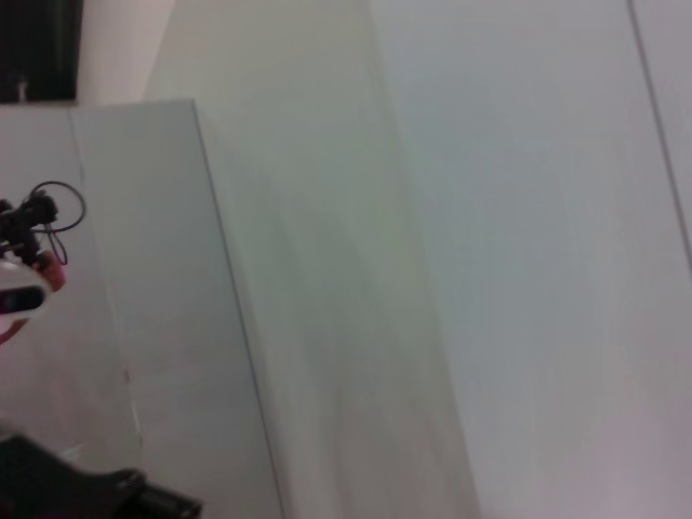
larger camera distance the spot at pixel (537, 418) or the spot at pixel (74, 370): The spot at pixel (74, 370).
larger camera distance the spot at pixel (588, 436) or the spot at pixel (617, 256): The spot at pixel (588, 436).
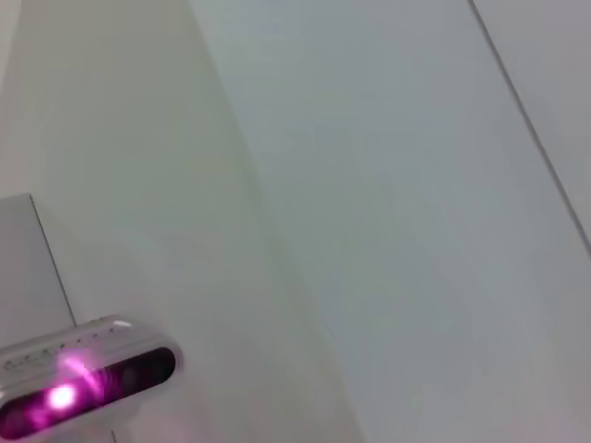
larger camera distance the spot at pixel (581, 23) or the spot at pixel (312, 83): The spot at pixel (312, 83).
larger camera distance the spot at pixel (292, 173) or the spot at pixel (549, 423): The spot at pixel (292, 173).
